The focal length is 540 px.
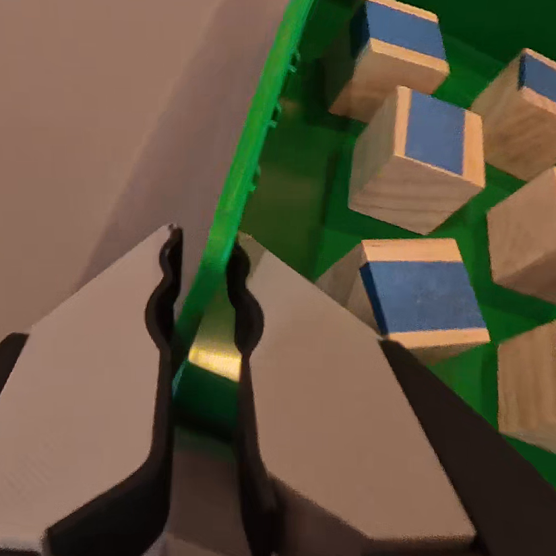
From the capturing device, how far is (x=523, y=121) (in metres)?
0.270

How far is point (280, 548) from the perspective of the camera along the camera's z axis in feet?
0.250

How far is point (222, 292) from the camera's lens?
199 millimetres

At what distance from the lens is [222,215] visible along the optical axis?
0.113m

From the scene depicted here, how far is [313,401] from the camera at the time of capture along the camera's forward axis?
0.084 metres

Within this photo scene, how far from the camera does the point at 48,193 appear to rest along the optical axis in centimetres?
19.4
